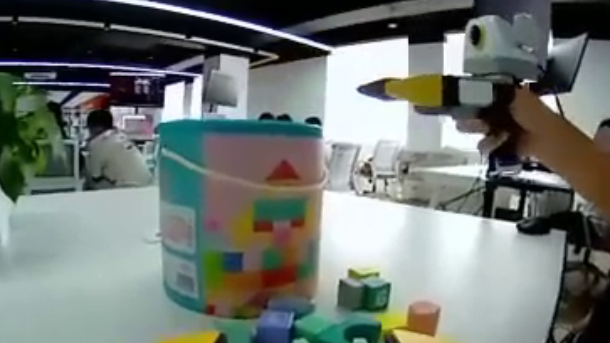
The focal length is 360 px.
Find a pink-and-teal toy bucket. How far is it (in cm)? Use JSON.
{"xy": [237, 180], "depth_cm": 32.8}
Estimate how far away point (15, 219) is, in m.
0.636
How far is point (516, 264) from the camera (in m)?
0.502
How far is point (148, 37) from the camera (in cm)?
537.5
